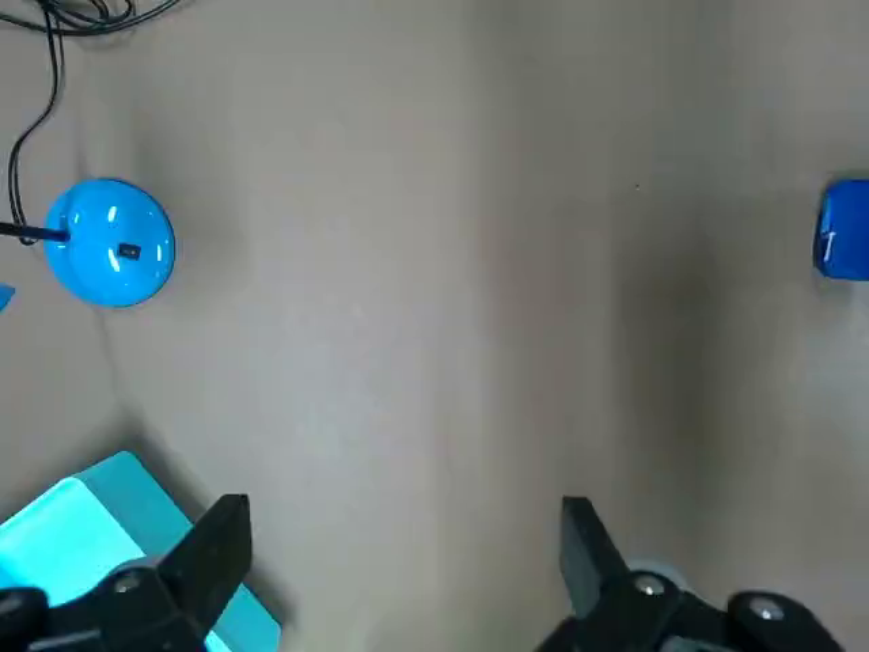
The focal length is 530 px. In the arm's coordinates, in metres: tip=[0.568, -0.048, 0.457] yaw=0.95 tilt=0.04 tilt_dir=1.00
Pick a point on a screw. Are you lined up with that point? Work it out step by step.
Screw: at (765, 607)
Going straight down, the gripper lands at: (420, 327)
Error right in the picture ≈ 0.062 m
Error up in the picture ≈ 0.013 m (as if seen from straight overhead; perspective puts the point's pixel below the landing spot)
Picture right, in the arm's axes = (cos(yaw), sin(yaw)) = (cos(0.95), sin(0.95)) = (0.582, 0.813)
Picture up, in the arm's axes = (-sin(yaw), cos(yaw)) = (-0.813, 0.582)
Move = error right × picture right + error up × picture up = 0.062 × (0.582, 0.813) + 0.013 × (-0.813, 0.582) = (0.026, 0.058) m
Goal = tip + move = (0.568, -0.048) + (0.026, 0.058) = (0.594, 0.010) m
Length of the move = √(0.026² + 0.058²) = 0.064 m
Lined up (within 0.02 m)? 0.064 ≥ 0.02, so no
